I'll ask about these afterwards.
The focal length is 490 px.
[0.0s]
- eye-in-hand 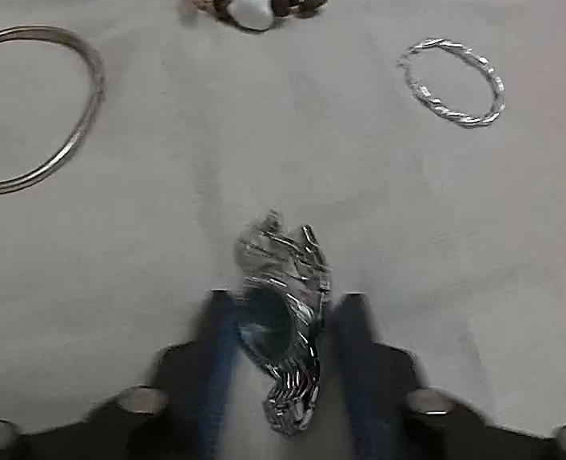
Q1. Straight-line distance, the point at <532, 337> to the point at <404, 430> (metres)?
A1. 0.068 m

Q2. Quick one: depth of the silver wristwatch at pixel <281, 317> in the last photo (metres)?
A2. 0.117 m

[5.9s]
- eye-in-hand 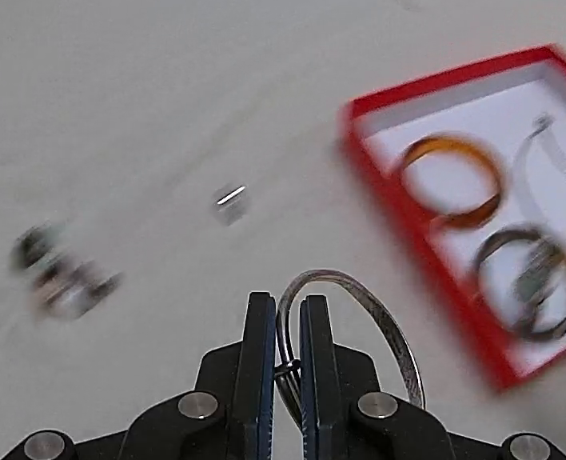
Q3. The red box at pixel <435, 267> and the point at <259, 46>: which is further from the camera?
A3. The point at <259, 46>

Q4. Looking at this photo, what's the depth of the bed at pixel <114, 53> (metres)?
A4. 0.411 m

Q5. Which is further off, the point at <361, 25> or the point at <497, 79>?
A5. The point at <361, 25>

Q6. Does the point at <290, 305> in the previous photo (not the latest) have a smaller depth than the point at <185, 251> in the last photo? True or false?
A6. True

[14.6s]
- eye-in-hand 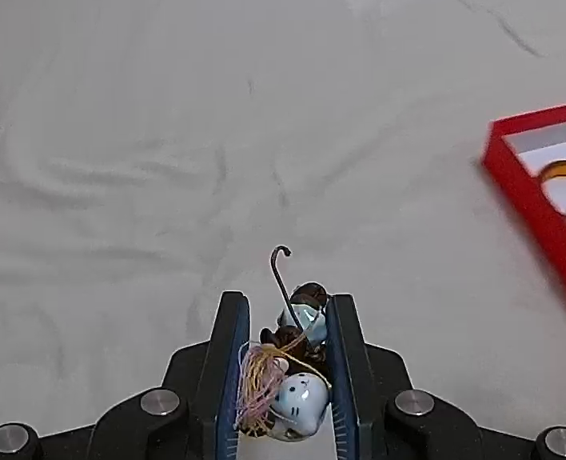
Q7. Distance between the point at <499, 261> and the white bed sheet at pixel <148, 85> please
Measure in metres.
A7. 0.337 m

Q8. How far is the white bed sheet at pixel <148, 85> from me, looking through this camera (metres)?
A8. 0.435 m

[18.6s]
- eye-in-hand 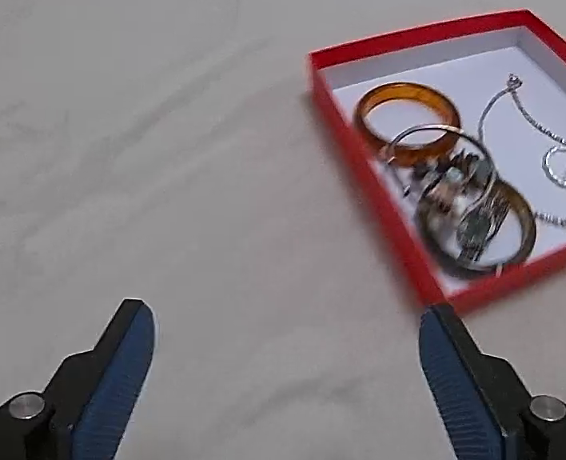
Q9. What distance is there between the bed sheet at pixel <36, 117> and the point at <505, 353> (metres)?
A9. 0.384 m

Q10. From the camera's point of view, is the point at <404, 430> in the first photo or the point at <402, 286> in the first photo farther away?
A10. The point at <402, 286> in the first photo

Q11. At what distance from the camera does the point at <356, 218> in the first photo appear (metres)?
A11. 0.134 m

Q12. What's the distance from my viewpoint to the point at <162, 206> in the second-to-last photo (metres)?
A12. 0.334 m

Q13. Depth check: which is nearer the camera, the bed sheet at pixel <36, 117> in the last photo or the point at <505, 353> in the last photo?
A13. The point at <505, 353> in the last photo

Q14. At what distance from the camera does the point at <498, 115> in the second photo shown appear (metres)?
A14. 0.351 m

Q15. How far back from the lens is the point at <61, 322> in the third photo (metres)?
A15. 0.276 m

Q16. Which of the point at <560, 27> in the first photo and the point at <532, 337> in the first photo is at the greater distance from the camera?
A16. The point at <560, 27> in the first photo

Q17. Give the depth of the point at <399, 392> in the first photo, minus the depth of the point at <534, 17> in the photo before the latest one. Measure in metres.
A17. -0.431 m

